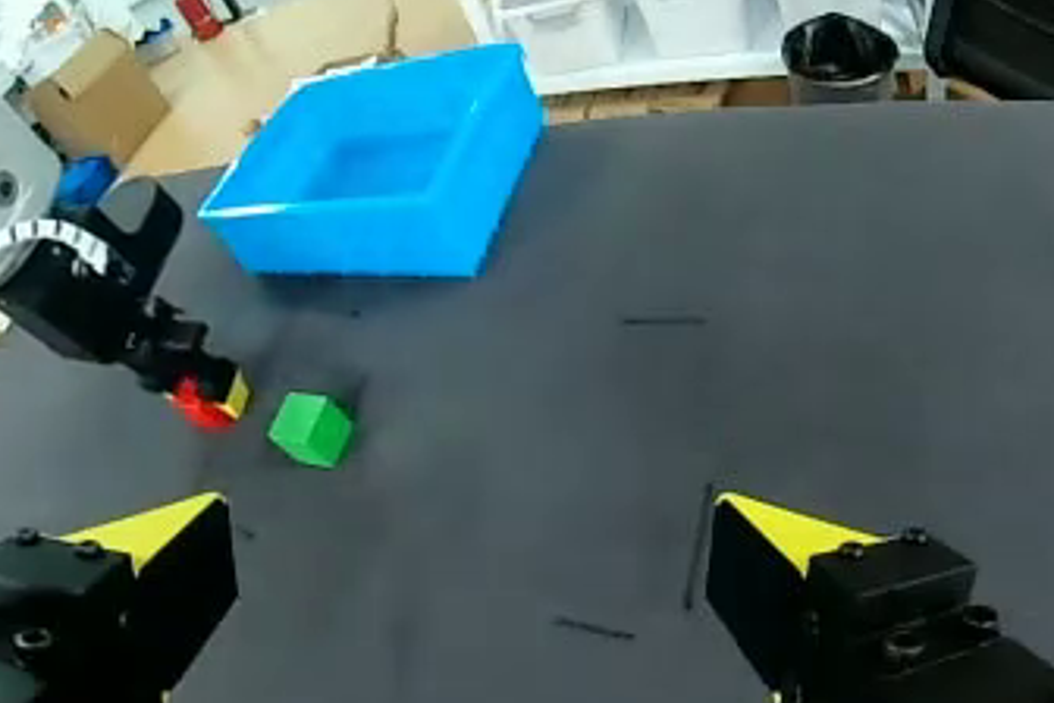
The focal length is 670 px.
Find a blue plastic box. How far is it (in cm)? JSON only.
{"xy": [381, 171], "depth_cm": 54.2}
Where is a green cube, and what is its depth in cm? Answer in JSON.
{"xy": [308, 428], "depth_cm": 34.2}
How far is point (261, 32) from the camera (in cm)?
341.7
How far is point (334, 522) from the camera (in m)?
0.329
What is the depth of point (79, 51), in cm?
301.1
